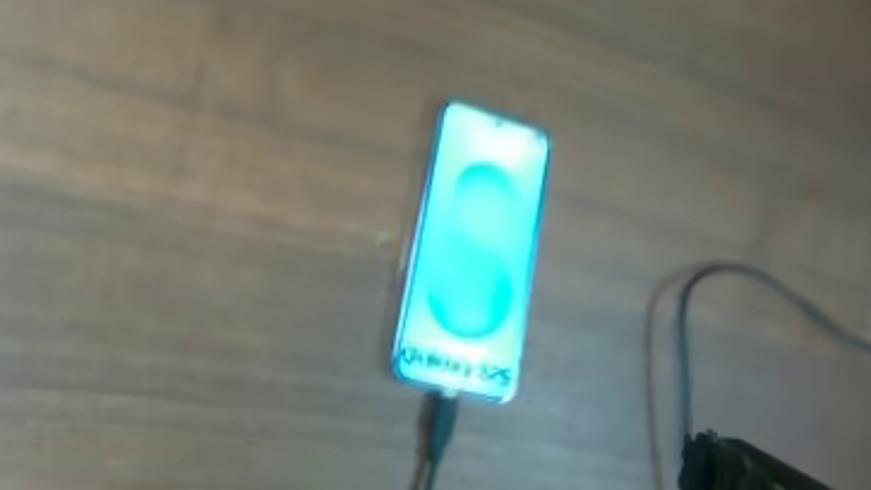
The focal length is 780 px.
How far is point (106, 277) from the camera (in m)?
0.340
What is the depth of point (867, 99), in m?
0.562
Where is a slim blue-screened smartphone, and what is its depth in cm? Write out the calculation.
Pixel: (459, 347)
Edges: (451, 389), (496, 116)
Size in the image = sqrt((496 - 451)^2 + (389 - 116)^2) = 277 px
Actual size: about 14.5 cm
Depth = focal length * actual size / size in the image = 780 * 14.5 / 277 = 40.8 cm
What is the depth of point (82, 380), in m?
0.332
